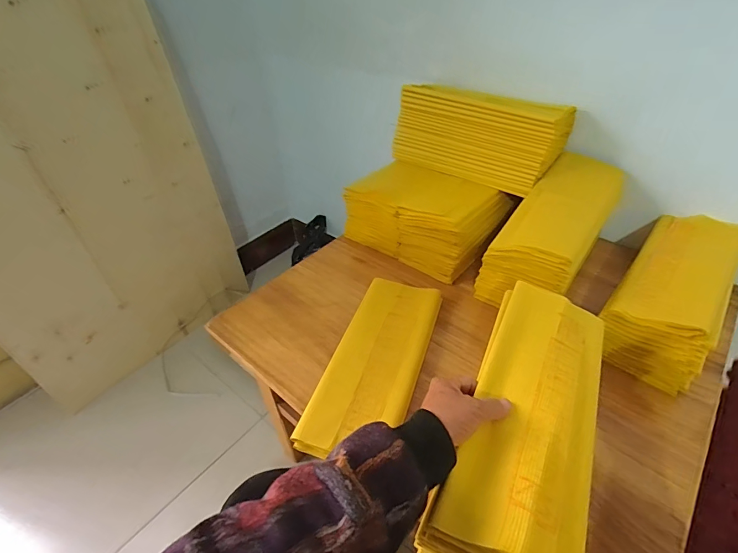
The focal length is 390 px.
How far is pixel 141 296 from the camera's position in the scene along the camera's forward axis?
1098mm

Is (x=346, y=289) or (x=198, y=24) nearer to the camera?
(x=346, y=289)

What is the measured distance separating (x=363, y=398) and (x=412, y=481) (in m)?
0.208

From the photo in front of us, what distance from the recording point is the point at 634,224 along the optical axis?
784 millimetres

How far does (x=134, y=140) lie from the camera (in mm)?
975

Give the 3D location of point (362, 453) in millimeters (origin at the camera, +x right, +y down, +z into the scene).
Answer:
(-6, 143, 316)

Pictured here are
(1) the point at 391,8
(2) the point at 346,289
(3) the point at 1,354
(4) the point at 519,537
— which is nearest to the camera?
(4) the point at 519,537

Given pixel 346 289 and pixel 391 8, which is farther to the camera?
pixel 391 8

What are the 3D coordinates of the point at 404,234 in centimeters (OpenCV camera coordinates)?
(6.5, -7.8, 72.5)

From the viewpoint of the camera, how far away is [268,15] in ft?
3.680

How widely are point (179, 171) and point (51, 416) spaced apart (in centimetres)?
73.3

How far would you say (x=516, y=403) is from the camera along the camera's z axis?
410mm

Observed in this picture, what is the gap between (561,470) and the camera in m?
0.356

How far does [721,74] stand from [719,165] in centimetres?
23.6

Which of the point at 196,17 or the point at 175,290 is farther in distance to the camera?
the point at 175,290

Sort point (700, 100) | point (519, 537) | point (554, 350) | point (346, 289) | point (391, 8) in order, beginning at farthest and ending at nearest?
1. point (391, 8)
2. point (700, 100)
3. point (346, 289)
4. point (554, 350)
5. point (519, 537)

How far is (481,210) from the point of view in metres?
0.694

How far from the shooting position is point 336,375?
0.553 meters

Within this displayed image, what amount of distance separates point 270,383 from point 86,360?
753 mm

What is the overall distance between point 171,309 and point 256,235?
0.392 m

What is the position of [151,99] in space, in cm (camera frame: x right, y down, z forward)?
(-54.2, -44.0, 97.2)

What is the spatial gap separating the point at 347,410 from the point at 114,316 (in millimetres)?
853

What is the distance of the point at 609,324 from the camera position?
1.821 feet
